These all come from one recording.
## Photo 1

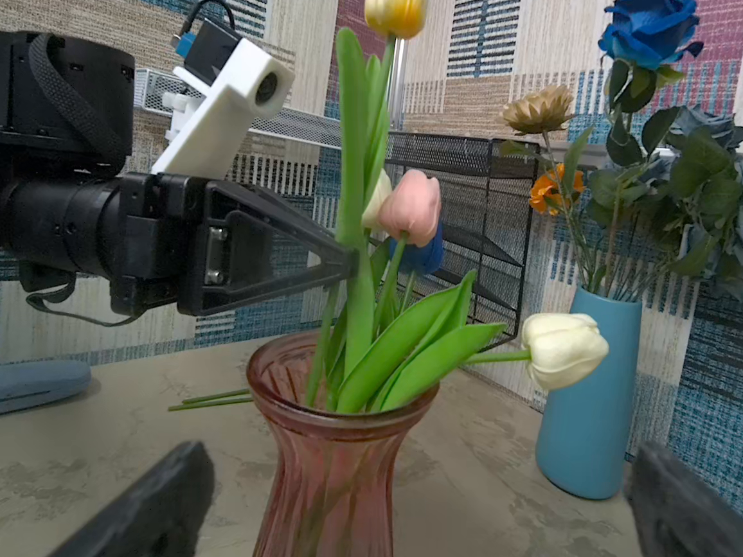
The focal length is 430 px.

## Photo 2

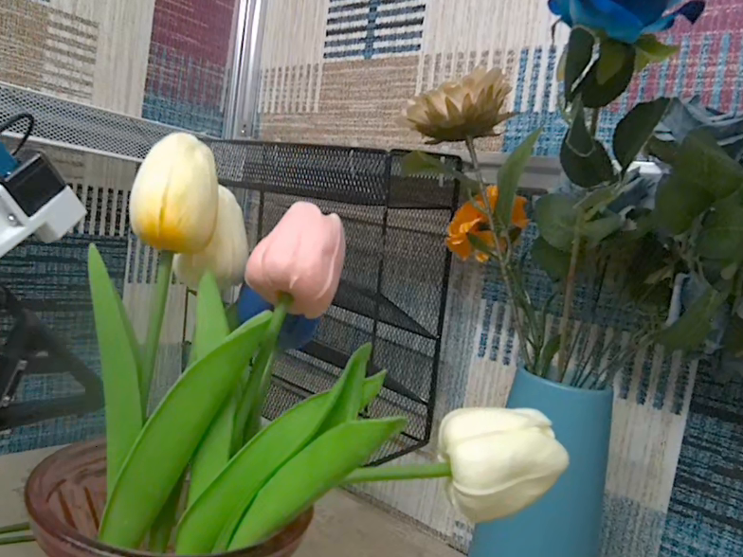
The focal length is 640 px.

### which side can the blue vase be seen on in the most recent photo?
right

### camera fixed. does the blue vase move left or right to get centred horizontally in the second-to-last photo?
left

